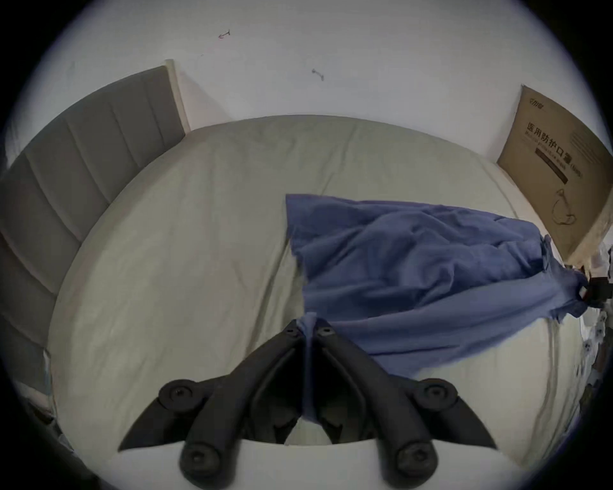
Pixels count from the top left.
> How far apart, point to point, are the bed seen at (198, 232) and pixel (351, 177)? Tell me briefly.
I get 0.246m.
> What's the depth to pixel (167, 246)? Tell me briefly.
Depth: 0.200m.
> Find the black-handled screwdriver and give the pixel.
There isn't a black-handled screwdriver in this view.
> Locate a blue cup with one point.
I'd need a view that shows the blue cup, and this one doesn't.
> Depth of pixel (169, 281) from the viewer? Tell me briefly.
Its depth is about 0.169m.
